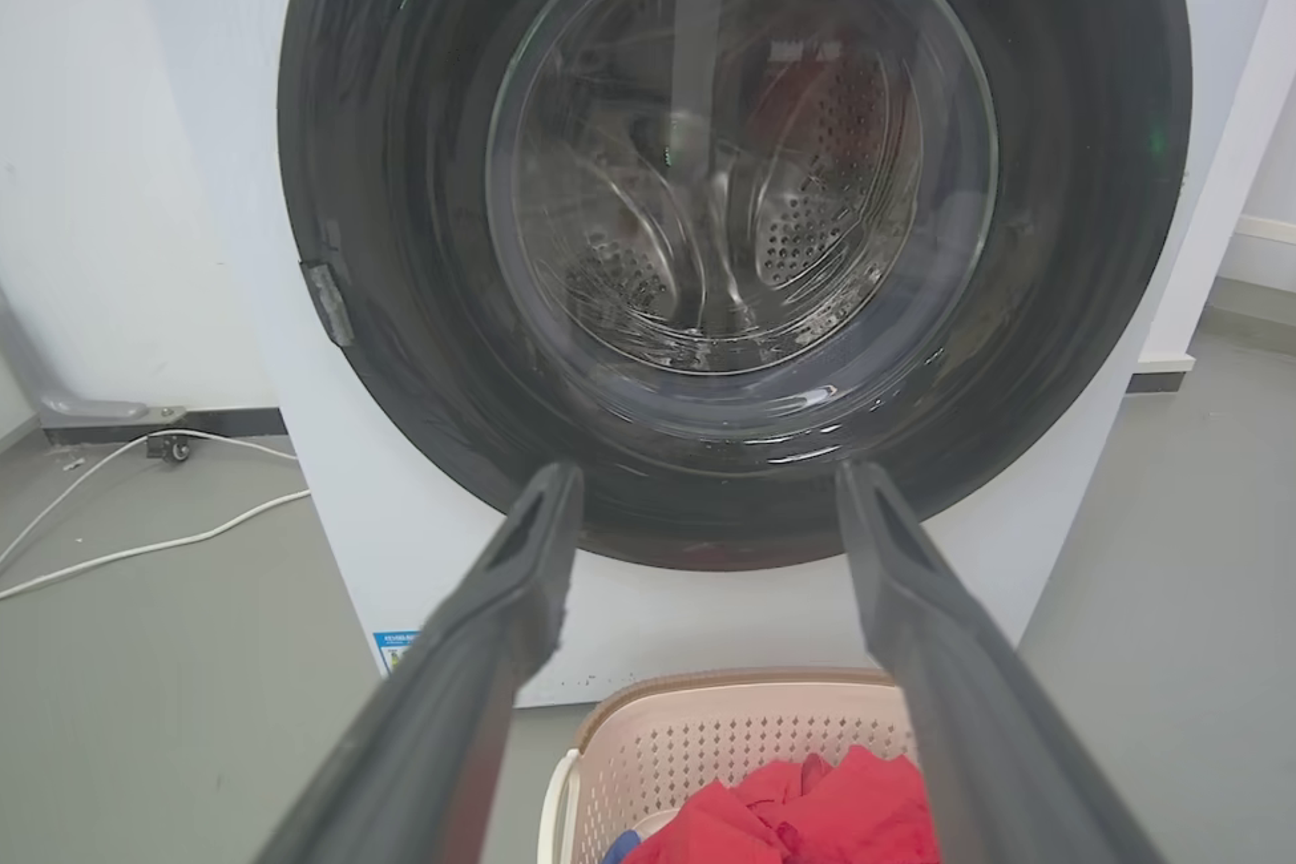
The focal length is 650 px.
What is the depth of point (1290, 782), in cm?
59.5
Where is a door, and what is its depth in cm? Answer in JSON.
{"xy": [710, 479], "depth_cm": 45.7}
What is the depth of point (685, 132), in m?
0.41
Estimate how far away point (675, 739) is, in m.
0.52
